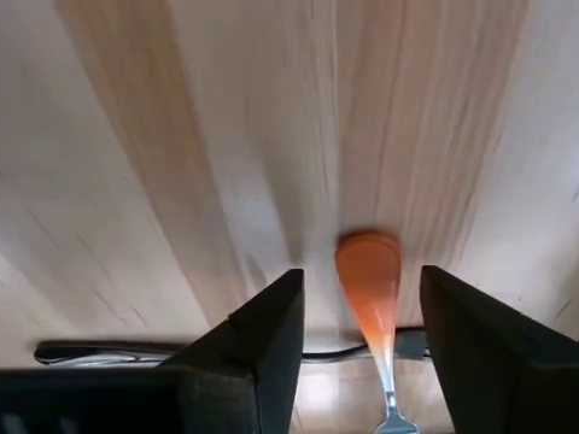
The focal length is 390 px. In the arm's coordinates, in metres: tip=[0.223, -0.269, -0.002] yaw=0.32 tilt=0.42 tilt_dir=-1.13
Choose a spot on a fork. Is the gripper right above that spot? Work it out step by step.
Fork: at (372, 289)
Spot straight below the gripper: (364, 282)
Error right in the picture ≈ 0.002 m
Error up in the picture ≈ -0.003 m
Picture right, in the arm's axes = (cos(yaw), sin(yaw)) = (cos(0.32), sin(0.32)) = (0.949, 0.315)
Picture up, in the arm's axes = (-sin(yaw), cos(yaw)) = (-0.315, 0.949)
Move = error right × picture right + error up × picture up = 0.002 × (0.949, 0.315) + (-0.003) × (-0.315, 0.949) = (0.003, -0.002) m
New position = tip + move = (0.223, -0.269) + (0.003, -0.002) = (0.226, -0.271) m
Length of the move = √(0.003² + (-0.002)²) = 0.004 m
Lined up (within 0.02 m)? 0.004 < 0.02, so yes
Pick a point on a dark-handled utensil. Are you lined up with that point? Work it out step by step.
Dark-handled utensil: at (115, 352)
Spot straight below the gripper: (364, 282)
Error right in the picture ≈ -0.090 m
Error up in the picture ≈ -0.050 m
Picture right, in the arm's axes = (cos(yaw), sin(yaw)) = (cos(0.32), sin(0.32)) = (0.949, 0.315)
Picture up, in the arm's axes = (-sin(yaw), cos(yaw)) = (-0.315, 0.949)
Move = error right × picture right + error up × picture up = -0.090 × (0.949, 0.315) + (-0.050) × (-0.315, 0.949) = (-0.070, -0.076) m
New position = tip + move = (0.223, -0.269) + (-0.070, -0.076) = (0.153, -0.345) m
Length of the move = √((-0.070)² + (-0.076)²) = 0.103 m
Lined up (within 0.02 m)? 0.103 ≥ 0.02, so no
